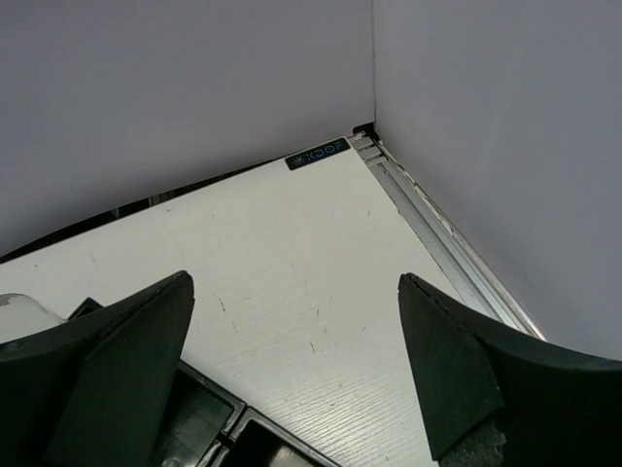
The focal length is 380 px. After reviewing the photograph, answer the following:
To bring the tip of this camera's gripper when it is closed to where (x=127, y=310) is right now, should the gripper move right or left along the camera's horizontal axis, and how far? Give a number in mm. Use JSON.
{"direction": "left", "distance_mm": 42}

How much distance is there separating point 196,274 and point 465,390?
19.29 inches

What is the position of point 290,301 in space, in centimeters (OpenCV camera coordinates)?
(-2.7, 7.9, 49.0)

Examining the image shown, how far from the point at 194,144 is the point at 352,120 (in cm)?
26.7

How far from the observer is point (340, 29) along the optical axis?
1.745 ft

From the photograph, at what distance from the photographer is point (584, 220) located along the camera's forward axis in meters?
0.336

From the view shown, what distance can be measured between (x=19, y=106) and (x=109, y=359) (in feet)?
1.798

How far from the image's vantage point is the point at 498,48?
0.351 metres

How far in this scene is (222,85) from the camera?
1.777ft

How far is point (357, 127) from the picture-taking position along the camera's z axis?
67.5 centimetres

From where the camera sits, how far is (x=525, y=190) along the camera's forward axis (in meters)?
0.393

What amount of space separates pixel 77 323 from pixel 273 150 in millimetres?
593

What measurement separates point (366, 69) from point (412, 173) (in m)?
0.178

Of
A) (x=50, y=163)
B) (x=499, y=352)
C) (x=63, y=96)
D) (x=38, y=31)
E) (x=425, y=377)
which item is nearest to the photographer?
(x=499, y=352)

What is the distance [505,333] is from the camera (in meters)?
0.088

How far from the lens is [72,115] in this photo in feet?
1.673

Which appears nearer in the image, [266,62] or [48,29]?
[48,29]

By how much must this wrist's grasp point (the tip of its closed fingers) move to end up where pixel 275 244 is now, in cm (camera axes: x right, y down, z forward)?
(-4.5, -0.9, 39.7)

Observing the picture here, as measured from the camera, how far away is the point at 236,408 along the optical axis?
0.343 meters

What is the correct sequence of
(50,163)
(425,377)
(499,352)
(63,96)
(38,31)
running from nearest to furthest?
(499,352), (425,377), (38,31), (63,96), (50,163)

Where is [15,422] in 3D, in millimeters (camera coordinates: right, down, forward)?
(-48, 29, 61)

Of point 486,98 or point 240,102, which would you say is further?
point 240,102

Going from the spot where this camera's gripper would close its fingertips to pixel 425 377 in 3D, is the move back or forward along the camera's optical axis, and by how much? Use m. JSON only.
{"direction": "back", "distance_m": 0.034}

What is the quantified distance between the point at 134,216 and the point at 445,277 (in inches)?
19.13

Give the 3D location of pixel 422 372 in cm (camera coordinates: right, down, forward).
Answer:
(3.4, 4.1, 11.8)

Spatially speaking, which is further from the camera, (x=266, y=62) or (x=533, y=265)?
(x=266, y=62)

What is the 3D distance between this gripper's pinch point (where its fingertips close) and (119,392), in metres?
0.073
